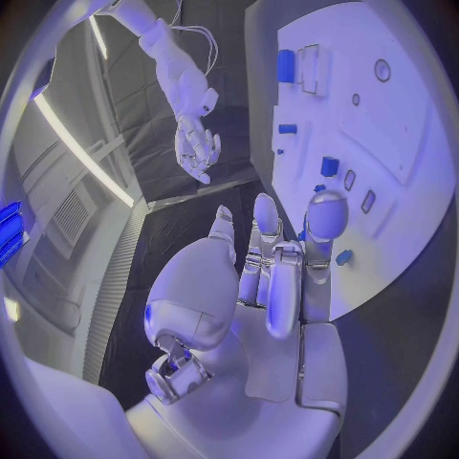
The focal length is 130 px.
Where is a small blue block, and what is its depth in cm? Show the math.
Pixel: (330, 166)
Opposite edges: (328, 176), (331, 157)
Size in the image = sqrt((331 - 328)^2 + (176 - 157)^2) = 19 px
Real size: about 2.2 cm
Depth = focal length * real size / size in the image = 130 * 2.2 / 19 = 15.1 cm
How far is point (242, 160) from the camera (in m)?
1.345
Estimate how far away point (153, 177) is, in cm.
121.4
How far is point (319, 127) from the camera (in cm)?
16.2
